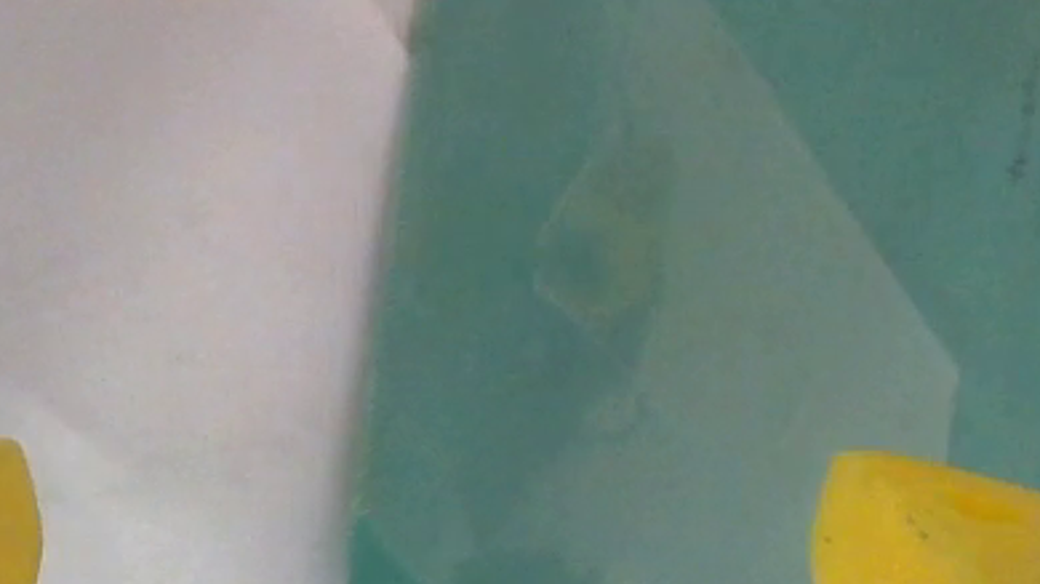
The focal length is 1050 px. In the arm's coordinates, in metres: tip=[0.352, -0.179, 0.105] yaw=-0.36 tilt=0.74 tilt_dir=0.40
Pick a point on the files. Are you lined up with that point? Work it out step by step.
Files: at (716, 73)
Spot straight below the gripper: (123, 334)
Offset right in the picture ≈ 0.139 m
Offset up in the picture ≈ 0.049 m
Picture right, in the arm's axes = (cos(yaw), sin(yaw)) = (cos(-0.36), sin(-0.36)) = (0.936, -0.352)
Picture up, in the arm's axes = (-sin(yaw), cos(yaw)) = (0.352, 0.936)
Move = offset right × picture right + offset up × picture up = 0.139 × (0.936, -0.352) + 0.049 × (0.352, 0.936) = (0.147, -0.003) m
Target = tip + move = (0.352, -0.179) + (0.147, -0.003) = (0.499, -0.182) m
Length of the move = √(0.147² + (-0.003)²) = 0.147 m
Lined up (within 0.02 m)? 0.147 ≥ 0.02, so no
